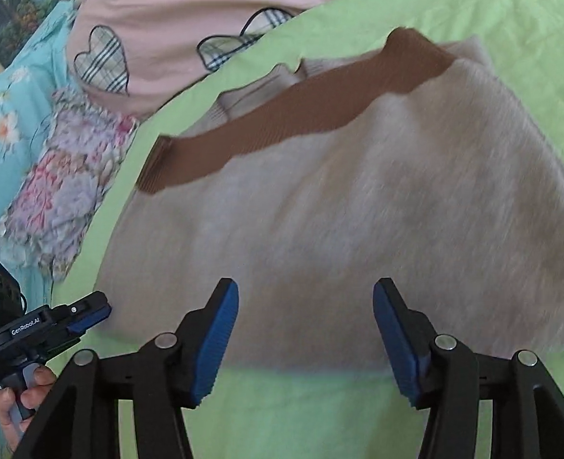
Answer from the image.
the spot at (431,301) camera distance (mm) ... 121
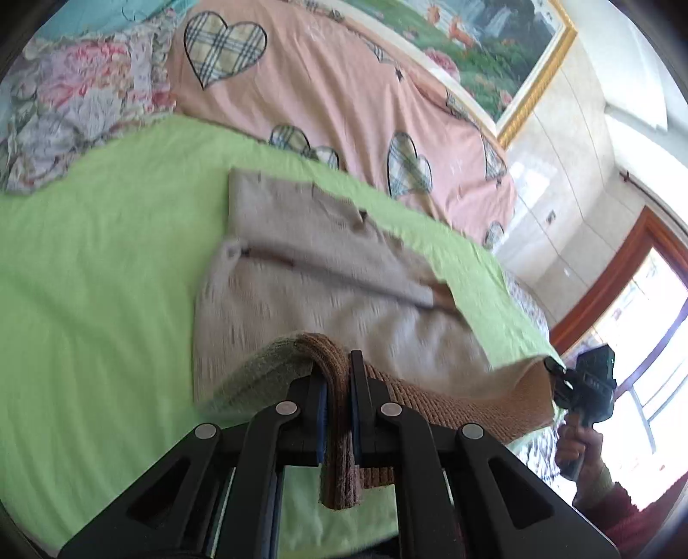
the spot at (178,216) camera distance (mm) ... 280
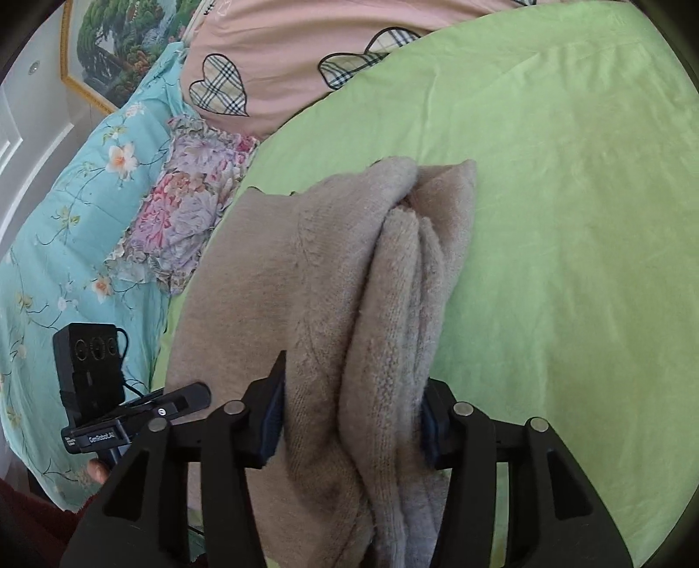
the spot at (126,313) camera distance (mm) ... 439
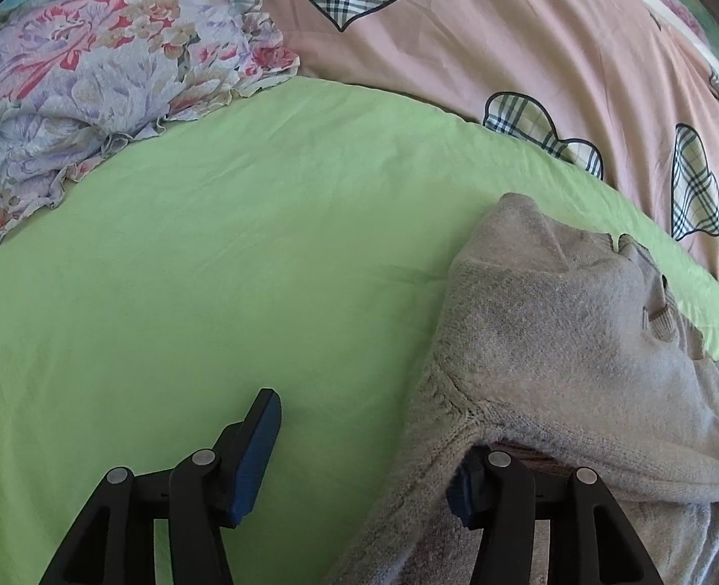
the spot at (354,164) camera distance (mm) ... 224
